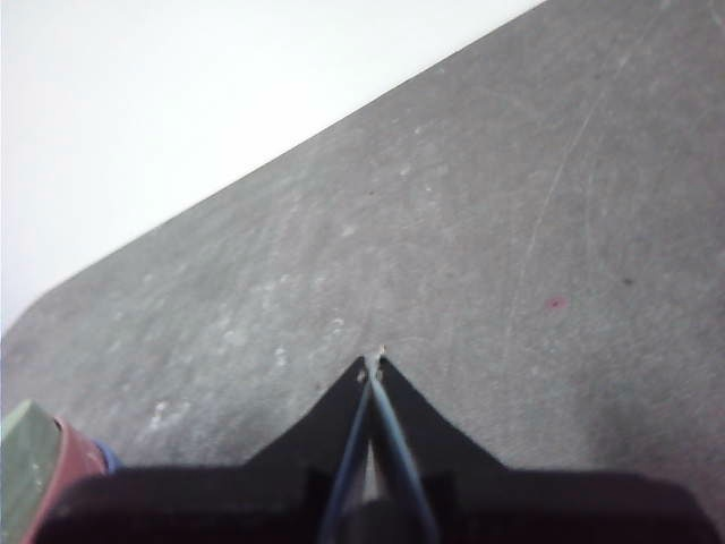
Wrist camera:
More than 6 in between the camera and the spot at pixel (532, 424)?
Yes.
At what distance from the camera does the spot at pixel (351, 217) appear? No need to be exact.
Around 49 cm.
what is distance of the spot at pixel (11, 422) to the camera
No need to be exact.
Approximately 23 cm.
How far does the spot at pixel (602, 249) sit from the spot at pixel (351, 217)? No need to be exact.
Just about 26 cm.
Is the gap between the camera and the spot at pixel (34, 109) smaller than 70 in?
Yes.
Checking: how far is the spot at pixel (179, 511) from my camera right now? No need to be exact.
Depth: 5 cm.
